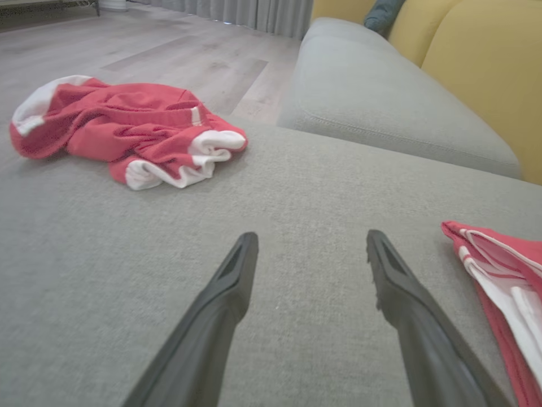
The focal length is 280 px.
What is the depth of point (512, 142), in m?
0.707
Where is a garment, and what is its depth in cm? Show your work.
Location: (141, 126)
Endpoints: (11, 121), (244, 147)
Size in pixels = √((244 - 11)² + (147 - 121)²) = 234 px
Real size ≈ 19.9 cm
Depth = focal length · real size / size in pixels = 280 · 19.9 / 234 = 23.8 cm
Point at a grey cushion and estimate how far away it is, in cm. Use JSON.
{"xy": [86, 258], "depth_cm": 17.0}
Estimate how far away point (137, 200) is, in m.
0.215
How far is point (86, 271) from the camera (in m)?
0.164
